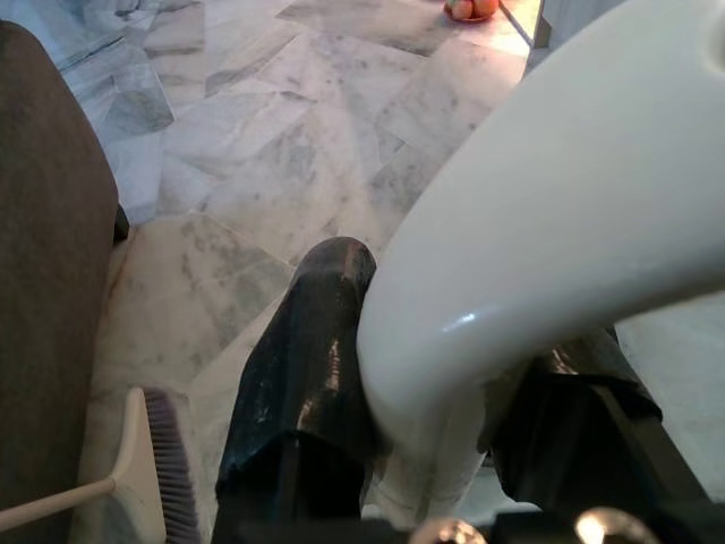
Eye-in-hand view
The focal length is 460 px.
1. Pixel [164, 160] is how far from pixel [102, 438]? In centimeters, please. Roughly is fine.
70
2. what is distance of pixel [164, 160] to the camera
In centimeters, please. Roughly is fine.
120
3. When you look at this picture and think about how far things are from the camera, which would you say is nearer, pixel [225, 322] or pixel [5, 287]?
pixel [5, 287]
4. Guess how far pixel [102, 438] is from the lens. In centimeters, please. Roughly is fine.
81
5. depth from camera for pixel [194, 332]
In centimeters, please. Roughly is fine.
90
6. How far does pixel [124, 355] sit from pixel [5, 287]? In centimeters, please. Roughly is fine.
36
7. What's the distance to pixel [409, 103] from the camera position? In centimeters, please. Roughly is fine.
121
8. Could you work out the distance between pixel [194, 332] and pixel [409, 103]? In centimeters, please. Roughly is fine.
78
